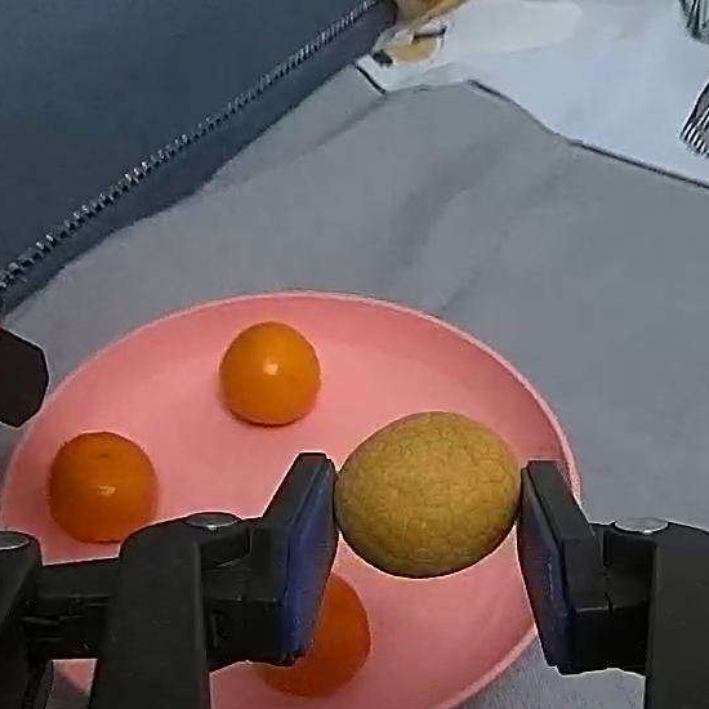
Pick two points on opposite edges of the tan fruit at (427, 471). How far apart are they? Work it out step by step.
True size ≈ 2.5 cm
Edge pixels: (427, 410), (427, 578)
Size in pixels = 578 - 410 = 168 px
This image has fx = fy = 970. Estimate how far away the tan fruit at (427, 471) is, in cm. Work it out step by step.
Distance = focal length · true size / size in pixels = 970 · 2.5 / 168 = 14.4 cm
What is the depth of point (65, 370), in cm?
36.9
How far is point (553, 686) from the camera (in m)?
0.286
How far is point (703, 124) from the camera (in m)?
0.555
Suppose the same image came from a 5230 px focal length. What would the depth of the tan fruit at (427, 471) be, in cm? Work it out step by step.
Distance = focal length · true size / size in pixels = 5230 · 2.5 / 168 = 77.8 cm
